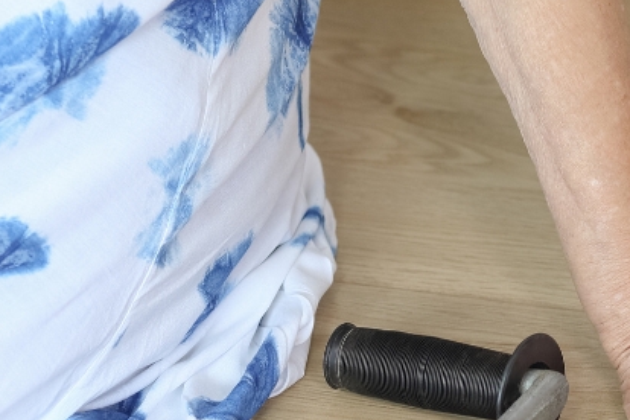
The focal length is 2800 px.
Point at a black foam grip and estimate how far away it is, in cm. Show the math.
Position in the image: (432, 370)
Endpoints: (324, 361), (560, 370)
Size in the image = √((560 - 324)² + (370 - 361)²) = 236 px
Real size ≈ 11.0 cm
Depth = focal length × real size / size in the image = 2800 × 11.0 / 236 = 130.5 cm
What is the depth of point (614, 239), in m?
1.298
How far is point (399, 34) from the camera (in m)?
1.692
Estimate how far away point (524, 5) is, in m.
1.246
